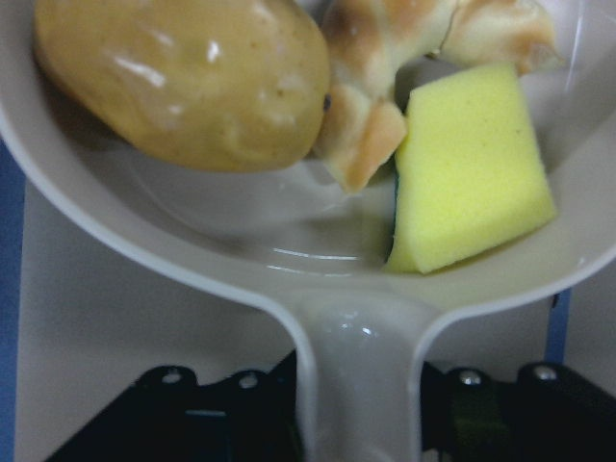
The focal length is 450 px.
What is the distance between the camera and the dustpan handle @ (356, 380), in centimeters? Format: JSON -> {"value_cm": 11.3}
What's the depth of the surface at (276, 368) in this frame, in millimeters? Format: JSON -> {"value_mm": 114}
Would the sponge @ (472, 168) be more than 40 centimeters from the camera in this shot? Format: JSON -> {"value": false}
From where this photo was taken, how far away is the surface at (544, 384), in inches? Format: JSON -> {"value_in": 3.9}
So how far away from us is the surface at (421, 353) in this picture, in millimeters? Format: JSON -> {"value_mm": 115}
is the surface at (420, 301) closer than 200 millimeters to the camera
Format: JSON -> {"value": true}
